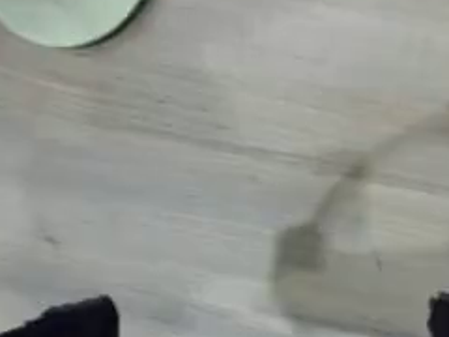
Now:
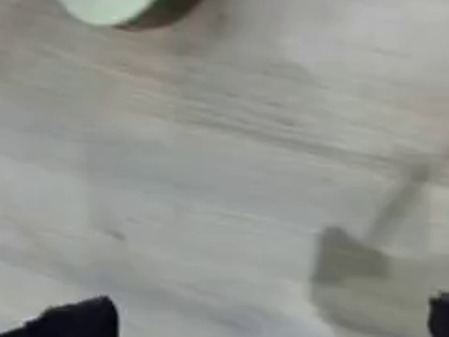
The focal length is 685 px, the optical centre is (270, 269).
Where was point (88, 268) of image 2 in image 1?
[26, 274]
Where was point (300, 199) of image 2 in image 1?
[230, 199]
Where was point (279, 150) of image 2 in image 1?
[208, 153]
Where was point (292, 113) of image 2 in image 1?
[220, 117]
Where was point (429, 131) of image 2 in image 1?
[348, 131]
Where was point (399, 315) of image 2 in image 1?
[336, 304]
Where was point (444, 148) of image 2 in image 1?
[362, 146]
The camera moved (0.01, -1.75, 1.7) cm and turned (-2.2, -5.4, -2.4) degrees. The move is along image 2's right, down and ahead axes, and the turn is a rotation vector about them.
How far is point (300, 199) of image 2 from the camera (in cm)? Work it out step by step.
Same point in image 1: (230, 199)
Lens distortion: small
With the camera's turn undone = (230, 199) rotated by (2.2, 5.4, 2.4) degrees = (298, 172)
Parallax in y = 172 - 199 = -27 px
Pixels from centre = 172 - 269 = -97 px
Depth = (focal length * move down - pixels from centre * move ahead) / parallax = (685 * (-1.75) - (-97) * 1.7) / (-27) = (-1198.75 - (-164.9)) / (-27) = -1033.85 / (-27) = 38.3 cm
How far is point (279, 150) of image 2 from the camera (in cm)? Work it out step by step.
Same point in image 1: (208, 153)
Lens distortion: small
With the camera's turn undone = (208, 153) rotated by (2.2, 5.4, 2.4) degrees = (278, 125)
Parallax in y = 125 - 150 = -25 px
Pixels from centre = 125 - 269 = -144 px
Depth = (focal length * move down - pixels from centre * move ahead) / parallax = (685 * (-1.75) - (-144) * 1.7) / (-25) = (-1198.75 - (-244.8)) / (-25) = -953.95 / (-25) = 38.2 cm
